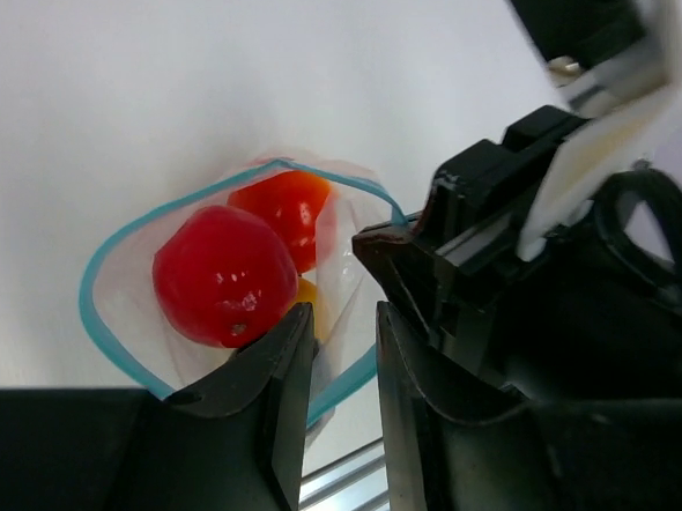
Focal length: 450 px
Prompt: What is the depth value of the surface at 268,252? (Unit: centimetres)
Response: The camera sees the surface at 268,252 at a depth of 23.3 cm.

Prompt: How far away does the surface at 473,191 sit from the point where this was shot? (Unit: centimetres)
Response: The z-distance from the camera to the surface at 473,191 is 11.4 cm.

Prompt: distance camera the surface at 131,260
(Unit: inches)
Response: The range from the camera to the surface at 131,260 is 11.9 in.

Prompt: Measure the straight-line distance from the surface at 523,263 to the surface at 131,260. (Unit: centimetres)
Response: The distance from the surface at 523,263 to the surface at 131,260 is 26.5 cm.

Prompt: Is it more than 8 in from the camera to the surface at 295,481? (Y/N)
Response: N.

